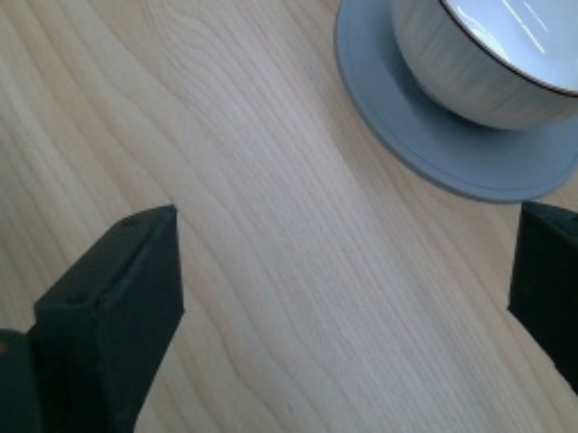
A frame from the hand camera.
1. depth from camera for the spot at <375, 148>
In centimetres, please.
23.7 cm
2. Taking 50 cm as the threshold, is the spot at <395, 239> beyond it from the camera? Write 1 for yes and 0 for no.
0
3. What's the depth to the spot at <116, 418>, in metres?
0.070 m
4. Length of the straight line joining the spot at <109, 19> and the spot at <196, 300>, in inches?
5.2 in
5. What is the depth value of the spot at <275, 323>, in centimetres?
19.5 cm
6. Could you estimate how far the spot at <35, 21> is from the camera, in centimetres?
20.9 cm
